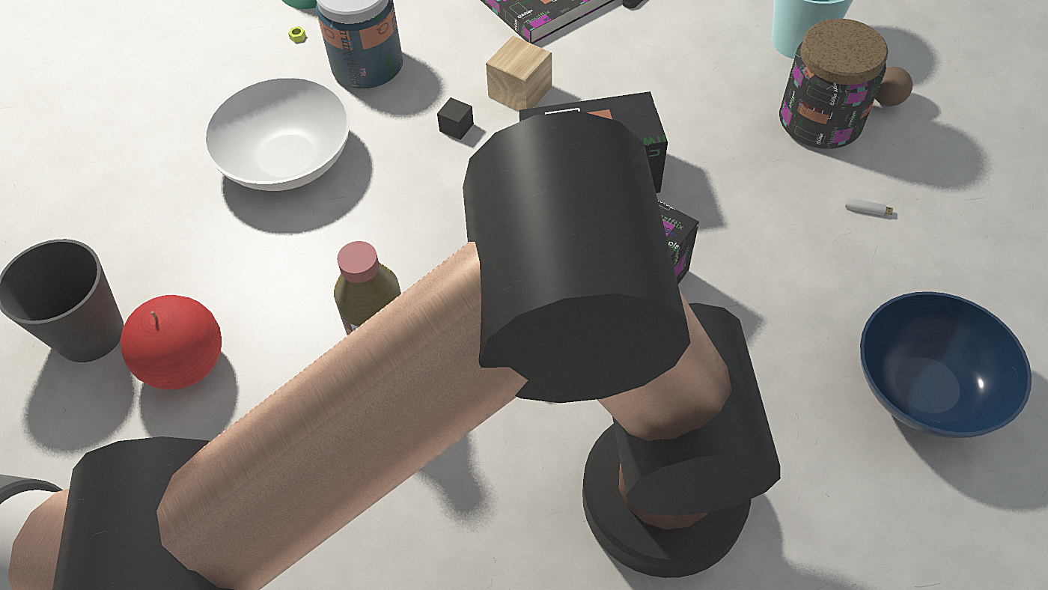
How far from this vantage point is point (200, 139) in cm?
98.0

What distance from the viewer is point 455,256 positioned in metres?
0.45

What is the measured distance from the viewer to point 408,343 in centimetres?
43.8

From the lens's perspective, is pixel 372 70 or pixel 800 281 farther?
pixel 372 70

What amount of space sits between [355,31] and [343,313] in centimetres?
34.6

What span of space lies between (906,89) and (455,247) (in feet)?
1.59

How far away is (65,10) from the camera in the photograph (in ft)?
3.60

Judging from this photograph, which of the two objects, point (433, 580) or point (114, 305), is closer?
point (433, 580)

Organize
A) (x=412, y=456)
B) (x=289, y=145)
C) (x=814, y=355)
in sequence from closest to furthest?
(x=412, y=456) → (x=814, y=355) → (x=289, y=145)

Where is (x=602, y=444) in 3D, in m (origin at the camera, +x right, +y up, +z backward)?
(0.062, -0.118, -0.742)

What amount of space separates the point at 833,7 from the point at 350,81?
19.85 inches

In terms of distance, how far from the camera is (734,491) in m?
0.61

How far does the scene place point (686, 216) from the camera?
32.06 inches

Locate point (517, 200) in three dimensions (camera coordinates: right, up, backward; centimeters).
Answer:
(-0.3, 4.4, -43.2)

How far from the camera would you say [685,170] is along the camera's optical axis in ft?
3.09

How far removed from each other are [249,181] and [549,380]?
53.3 centimetres

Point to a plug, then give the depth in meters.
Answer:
[867, 207], 0.900 meters

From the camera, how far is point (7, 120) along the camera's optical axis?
3.284 feet

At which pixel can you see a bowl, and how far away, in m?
(945, 365), 0.808 m
